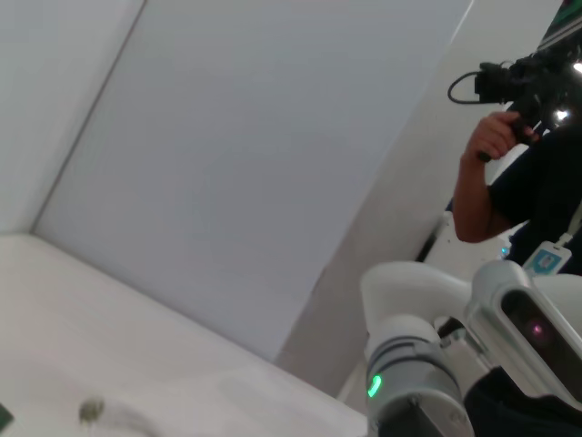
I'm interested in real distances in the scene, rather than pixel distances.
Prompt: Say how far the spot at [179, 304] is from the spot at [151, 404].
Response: 241 mm

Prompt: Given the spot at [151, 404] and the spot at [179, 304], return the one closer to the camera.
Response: The spot at [151, 404]

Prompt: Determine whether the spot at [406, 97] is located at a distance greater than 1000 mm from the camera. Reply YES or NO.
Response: NO

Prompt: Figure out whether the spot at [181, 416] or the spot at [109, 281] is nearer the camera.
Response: The spot at [181, 416]

